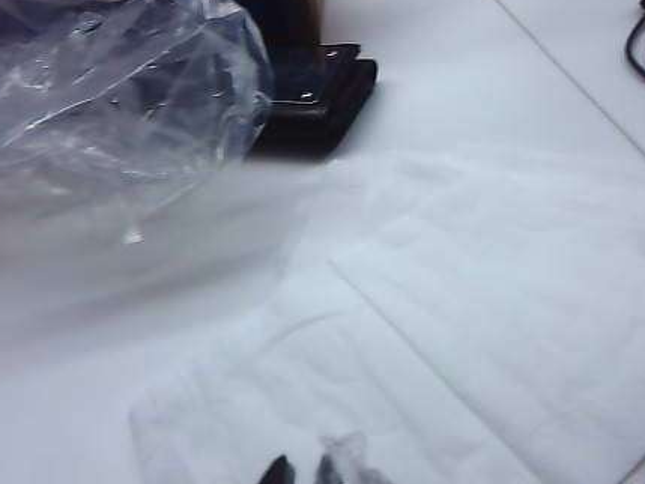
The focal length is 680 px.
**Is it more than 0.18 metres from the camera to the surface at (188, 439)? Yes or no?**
yes

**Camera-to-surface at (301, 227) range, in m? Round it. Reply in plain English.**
It's roughly 0.33 metres from the lens.

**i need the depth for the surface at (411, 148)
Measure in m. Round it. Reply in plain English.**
Maybe 0.36 metres.

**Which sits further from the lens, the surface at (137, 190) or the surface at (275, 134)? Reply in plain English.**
the surface at (275, 134)

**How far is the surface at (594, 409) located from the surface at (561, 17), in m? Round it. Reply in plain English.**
It's about 0.31 metres.

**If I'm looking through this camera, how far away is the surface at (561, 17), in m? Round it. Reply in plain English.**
Looks like 0.44 metres.

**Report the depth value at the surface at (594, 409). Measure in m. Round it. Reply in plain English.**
It's about 0.22 metres away.

